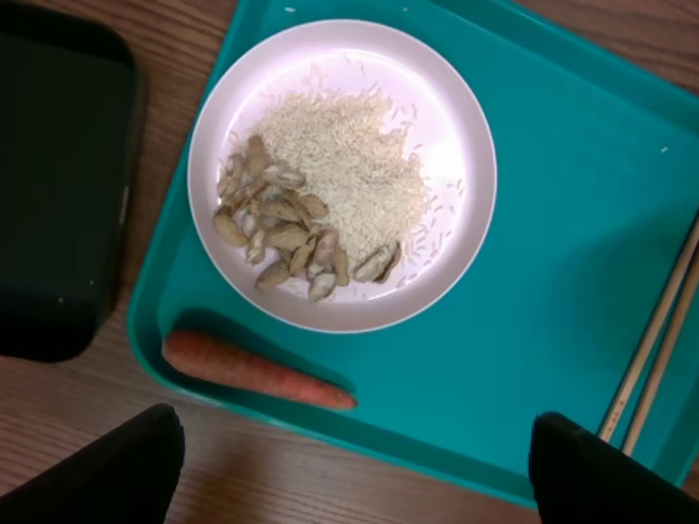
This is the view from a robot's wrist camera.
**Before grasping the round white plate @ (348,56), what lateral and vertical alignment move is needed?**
0.006 m to the left / 0.059 m up

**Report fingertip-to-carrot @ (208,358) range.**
0.213 m

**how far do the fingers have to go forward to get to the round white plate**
0.242 m

